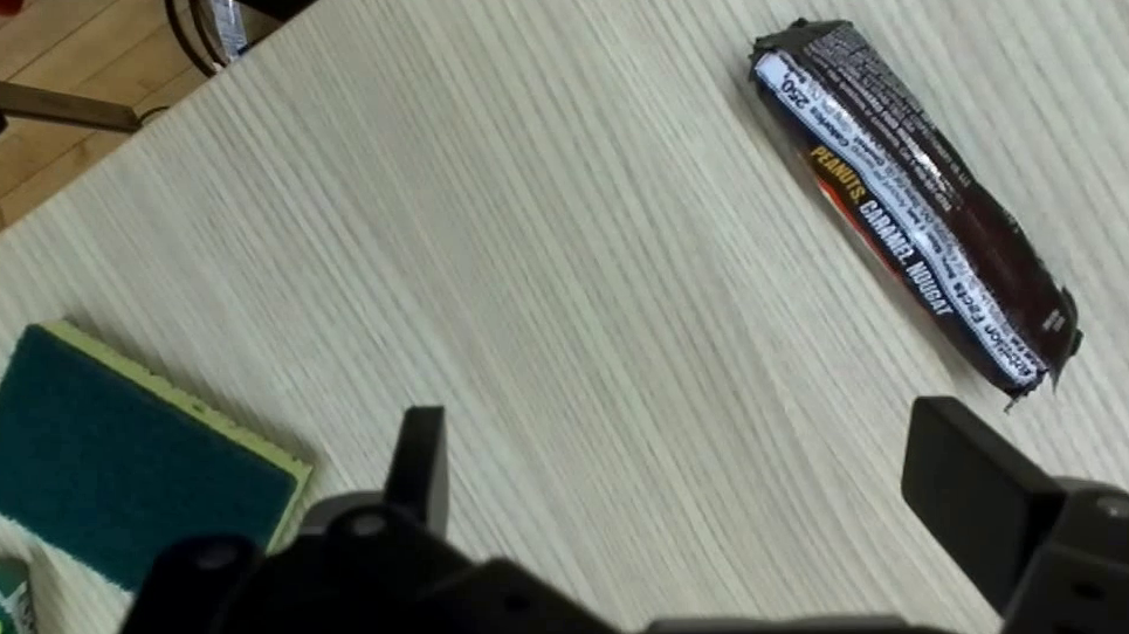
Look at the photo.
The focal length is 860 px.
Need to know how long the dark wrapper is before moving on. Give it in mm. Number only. 123
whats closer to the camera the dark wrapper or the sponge dark wrapper
